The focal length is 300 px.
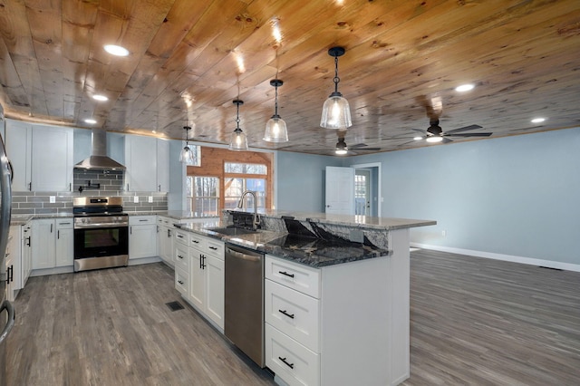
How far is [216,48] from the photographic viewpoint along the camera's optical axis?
86.8 inches

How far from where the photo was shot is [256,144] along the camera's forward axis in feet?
22.0

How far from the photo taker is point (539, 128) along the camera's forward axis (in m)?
5.01

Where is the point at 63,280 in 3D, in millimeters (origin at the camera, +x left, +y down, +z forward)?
(3232, 1250, 4332)

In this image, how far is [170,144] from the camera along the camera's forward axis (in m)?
5.92

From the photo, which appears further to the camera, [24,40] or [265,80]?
[265,80]

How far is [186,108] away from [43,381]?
294 cm

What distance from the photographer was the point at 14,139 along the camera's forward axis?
437 cm

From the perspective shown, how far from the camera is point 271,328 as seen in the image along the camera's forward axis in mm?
2033

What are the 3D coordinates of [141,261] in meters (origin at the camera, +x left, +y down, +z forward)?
(2.60, 1.20, 5.31)

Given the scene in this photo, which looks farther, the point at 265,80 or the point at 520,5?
the point at 265,80

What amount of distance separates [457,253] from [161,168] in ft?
20.1

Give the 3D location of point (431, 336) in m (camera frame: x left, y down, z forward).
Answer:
(-1.27, 1.28, 2.71)

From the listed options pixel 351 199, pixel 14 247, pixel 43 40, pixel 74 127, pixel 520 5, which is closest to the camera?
pixel 520 5

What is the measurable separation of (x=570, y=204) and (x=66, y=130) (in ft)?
27.1

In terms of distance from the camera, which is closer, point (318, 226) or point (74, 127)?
point (318, 226)

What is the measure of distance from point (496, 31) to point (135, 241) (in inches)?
215

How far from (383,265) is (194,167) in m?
6.75

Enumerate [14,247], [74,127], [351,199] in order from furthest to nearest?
[351,199] → [74,127] → [14,247]

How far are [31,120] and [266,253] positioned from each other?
4.81 meters

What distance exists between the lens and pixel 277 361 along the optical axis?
6.51ft

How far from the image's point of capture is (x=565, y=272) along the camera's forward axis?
190 inches

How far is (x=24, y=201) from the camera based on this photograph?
185 inches
